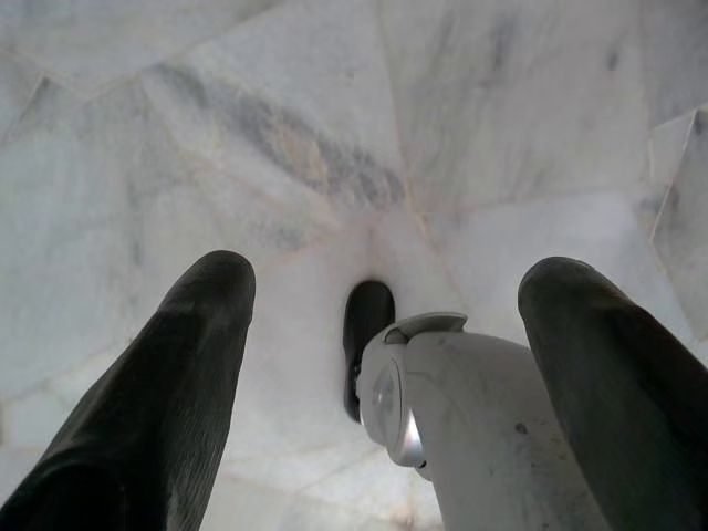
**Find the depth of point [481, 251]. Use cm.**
64 centimeters

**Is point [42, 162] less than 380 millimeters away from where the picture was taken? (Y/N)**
N

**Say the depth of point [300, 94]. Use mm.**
628 millimeters

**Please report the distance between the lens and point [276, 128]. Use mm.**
628 millimeters

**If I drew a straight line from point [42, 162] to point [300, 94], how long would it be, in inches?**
15 inches

